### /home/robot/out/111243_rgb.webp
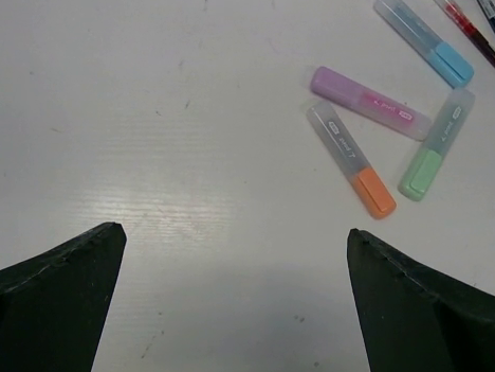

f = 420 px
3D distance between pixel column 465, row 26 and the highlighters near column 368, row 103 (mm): 137
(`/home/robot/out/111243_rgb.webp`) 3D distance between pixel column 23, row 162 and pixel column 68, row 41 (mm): 116
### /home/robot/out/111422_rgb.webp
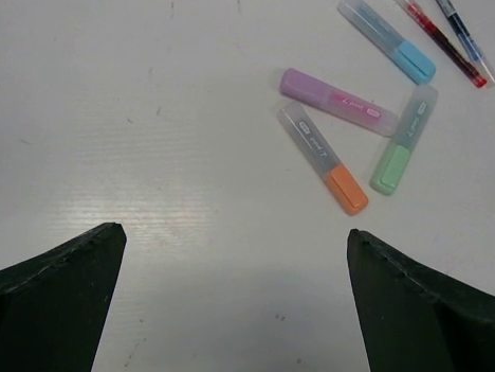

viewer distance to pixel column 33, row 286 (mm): 90
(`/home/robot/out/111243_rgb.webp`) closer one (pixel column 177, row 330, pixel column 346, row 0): pixel column 177, row 330
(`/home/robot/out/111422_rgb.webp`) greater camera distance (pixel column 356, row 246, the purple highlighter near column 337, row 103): purple highlighter near column 337, row 103
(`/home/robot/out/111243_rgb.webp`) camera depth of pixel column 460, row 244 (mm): 375
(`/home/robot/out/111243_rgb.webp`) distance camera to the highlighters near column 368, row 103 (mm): 373
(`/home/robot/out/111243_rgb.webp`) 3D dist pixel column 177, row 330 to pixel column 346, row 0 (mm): 342
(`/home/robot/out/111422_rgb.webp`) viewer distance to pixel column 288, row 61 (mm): 398
